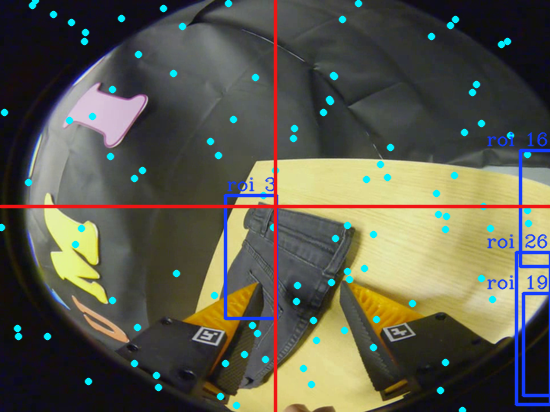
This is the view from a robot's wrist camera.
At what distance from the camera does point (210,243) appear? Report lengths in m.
0.550

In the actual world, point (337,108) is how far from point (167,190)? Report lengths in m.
0.636

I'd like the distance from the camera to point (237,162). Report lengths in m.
0.542

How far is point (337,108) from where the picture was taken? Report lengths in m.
0.581

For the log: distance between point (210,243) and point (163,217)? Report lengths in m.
0.173

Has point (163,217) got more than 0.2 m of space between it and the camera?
yes

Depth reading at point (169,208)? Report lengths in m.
0.460

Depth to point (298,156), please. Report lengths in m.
0.638

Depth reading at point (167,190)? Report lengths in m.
0.447

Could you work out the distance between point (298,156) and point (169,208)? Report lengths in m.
0.454

